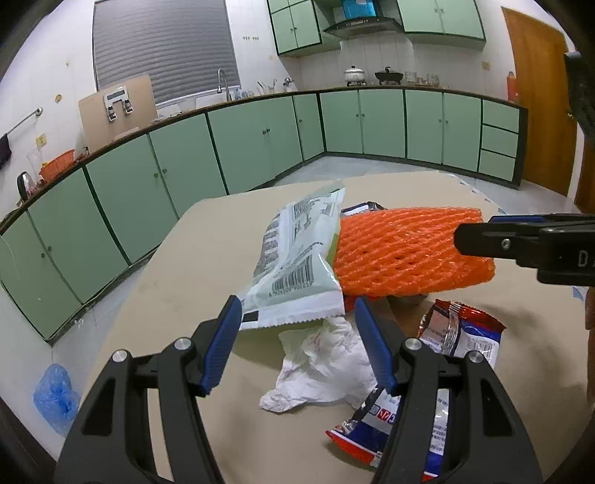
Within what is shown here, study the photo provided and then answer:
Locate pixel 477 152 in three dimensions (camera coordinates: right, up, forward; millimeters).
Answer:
(1570, 808, 1434)

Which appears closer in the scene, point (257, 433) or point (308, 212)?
point (257, 433)

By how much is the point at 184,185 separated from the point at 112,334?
1.348 meters

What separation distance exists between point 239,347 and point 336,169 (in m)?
2.071

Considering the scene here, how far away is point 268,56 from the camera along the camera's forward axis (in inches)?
79.20

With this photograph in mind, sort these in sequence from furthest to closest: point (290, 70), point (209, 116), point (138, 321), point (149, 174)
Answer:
point (290, 70) > point (209, 116) > point (149, 174) > point (138, 321)

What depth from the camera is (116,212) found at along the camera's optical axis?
1.002 meters

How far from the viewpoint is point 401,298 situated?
18.8 centimetres

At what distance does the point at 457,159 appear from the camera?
1.609 metres

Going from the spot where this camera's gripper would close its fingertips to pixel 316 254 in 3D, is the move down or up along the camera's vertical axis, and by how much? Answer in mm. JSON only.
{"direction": "up", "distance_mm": 28}

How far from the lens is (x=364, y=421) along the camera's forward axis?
0.099m

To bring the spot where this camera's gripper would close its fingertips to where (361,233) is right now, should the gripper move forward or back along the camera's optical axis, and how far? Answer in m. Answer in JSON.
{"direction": "forward", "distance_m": 0.031}

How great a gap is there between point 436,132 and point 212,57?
2.218 meters

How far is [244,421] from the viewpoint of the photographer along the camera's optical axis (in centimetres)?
12.0

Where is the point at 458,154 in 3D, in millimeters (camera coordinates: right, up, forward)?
(1432, 810, 1576)

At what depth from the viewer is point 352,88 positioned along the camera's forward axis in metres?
1.847

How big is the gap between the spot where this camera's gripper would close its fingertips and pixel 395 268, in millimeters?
63

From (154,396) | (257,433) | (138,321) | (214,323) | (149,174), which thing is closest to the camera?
(214,323)

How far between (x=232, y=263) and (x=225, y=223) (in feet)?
0.362

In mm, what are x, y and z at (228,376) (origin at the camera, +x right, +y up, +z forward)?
(-55, -103, 151)

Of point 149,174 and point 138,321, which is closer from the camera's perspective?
point 138,321

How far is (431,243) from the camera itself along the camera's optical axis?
127 millimetres

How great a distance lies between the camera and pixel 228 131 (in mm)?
1456

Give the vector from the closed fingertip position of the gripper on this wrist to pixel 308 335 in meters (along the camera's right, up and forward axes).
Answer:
(0.007, -0.031, 0.025)

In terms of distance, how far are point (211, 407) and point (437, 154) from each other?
228.4cm

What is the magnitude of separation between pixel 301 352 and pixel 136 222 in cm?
140.3

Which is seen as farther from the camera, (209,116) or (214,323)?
(209,116)
